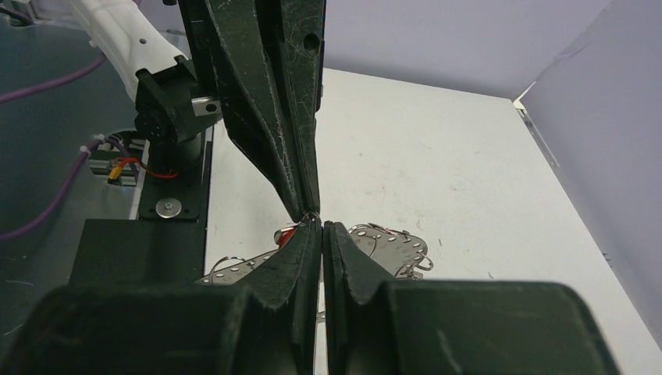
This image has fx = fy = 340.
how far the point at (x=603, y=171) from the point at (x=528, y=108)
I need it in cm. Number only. 24.4
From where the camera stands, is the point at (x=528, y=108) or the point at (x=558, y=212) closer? point at (x=558, y=212)
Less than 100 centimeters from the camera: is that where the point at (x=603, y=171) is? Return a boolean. True
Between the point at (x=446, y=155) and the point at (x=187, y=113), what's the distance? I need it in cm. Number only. 47.9
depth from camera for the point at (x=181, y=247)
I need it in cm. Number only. 40.4
